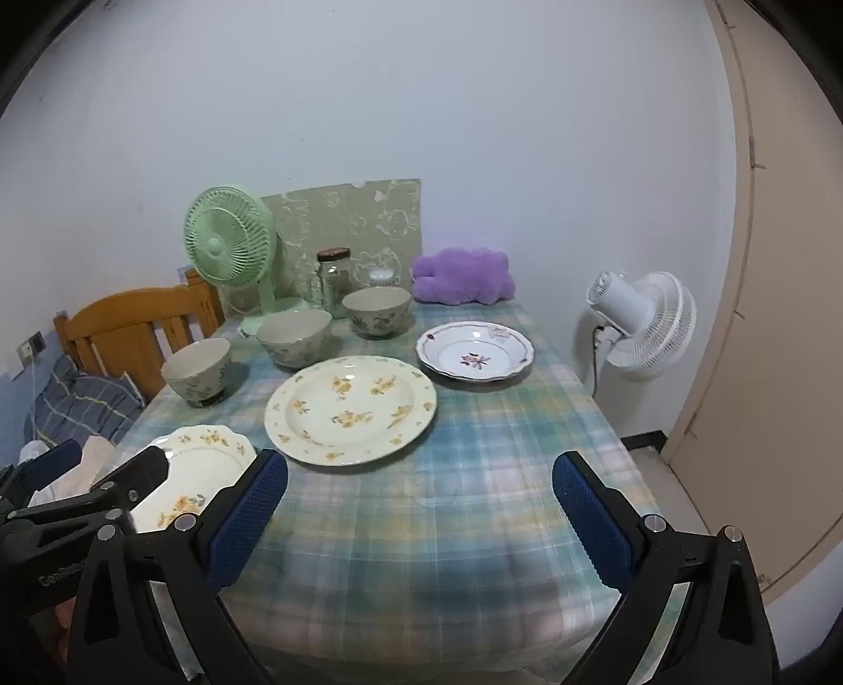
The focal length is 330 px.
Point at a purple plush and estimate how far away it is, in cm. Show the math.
Position in the image: (452, 276)
Edges: (413, 276), (510, 276)
Size in the image = 510 - 413 = 97 px
True size ≈ 21.8 cm
Distance = focal length × true size / size in the image = 330 × 21.8 / 97 = 74.2 cm
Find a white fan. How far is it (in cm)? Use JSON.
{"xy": [651, 315], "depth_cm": 60.1}
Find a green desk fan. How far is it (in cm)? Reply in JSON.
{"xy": [229, 227], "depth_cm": 47.0}
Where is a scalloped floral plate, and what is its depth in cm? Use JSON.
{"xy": [346, 410], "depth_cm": 40.2}
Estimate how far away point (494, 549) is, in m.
0.24
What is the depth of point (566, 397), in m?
0.41
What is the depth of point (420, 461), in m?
0.33
